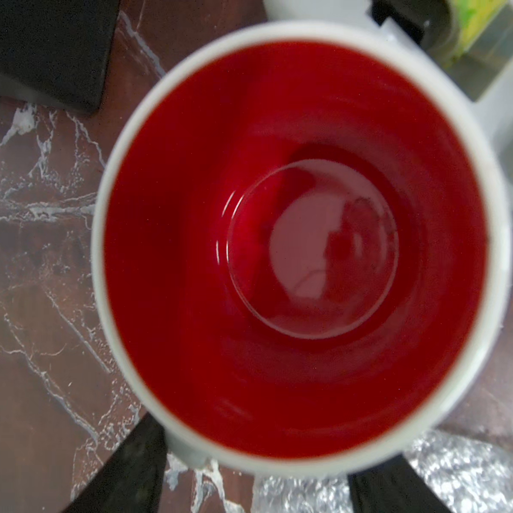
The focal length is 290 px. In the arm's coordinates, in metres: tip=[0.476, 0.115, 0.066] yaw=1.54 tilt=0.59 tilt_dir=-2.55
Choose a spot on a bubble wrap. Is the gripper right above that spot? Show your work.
Bubble wrap: at (484, 479)
Where the gripper would land: (291, 365)
Error right in the image ≈ 0.078 m
Error up in the image ≈ -0.034 m
Image right, in the arm's axes = (cos(yaw), sin(yaw)) = (cos(1.54), sin(1.54)) = (0.031, 1.000)
Image up, in the arm's axes = (-sin(yaw), cos(yaw)) = (-1.000, 0.031)
Move = error right × image right + error up × image up = 0.078 × (0.031, 1.000) + (-0.034) × (-1.000, 0.031) = (0.036, 0.077) m
Goal = tip + move = (0.476, 0.115) + (0.036, 0.077) = (0.512, 0.192) m
Length of the move = √(0.036² + 0.077²) = 0.085 m
Lined up (within 0.02 m)? 0.085 ≥ 0.02, so no
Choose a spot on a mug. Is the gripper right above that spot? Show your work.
Mug: at (362, 219)
Where the gripper would land: (291, 365)
Error right in the image ≈ 0.032 m
Error up in the image ≈ 0.064 m
Image right, in the arm's axes = (cos(yaw), sin(yaw)) = (cos(1.54), sin(1.54)) = (0.031, 1.000)
Image up, in the arm's axes = (-sin(yaw), cos(yaw)) = (-1.000, 0.031)
Move = error right × image right + error up × image up = 0.032 × (0.031, 1.000) + 0.064 × (-1.000, 0.031) = (-0.063, 0.034) m
Goal = tip + move = (0.476, 0.115) + (-0.063, 0.034) = (0.413, 0.149) m
Length of the move = √((-0.063)² + 0.034²) = 0.072 m
Lined up (within 0.02 m)? 0.072 ≥ 0.02, so no
